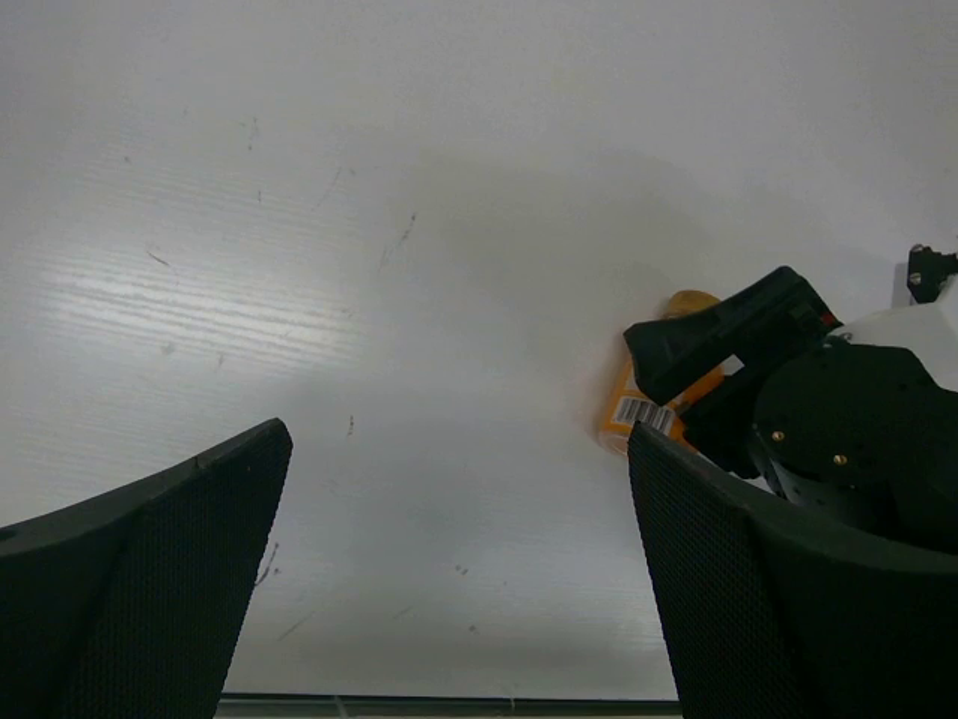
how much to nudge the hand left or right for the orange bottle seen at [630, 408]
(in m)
About 0.100 m to the right.
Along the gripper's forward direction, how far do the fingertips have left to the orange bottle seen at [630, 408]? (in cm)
13.2 cm more.
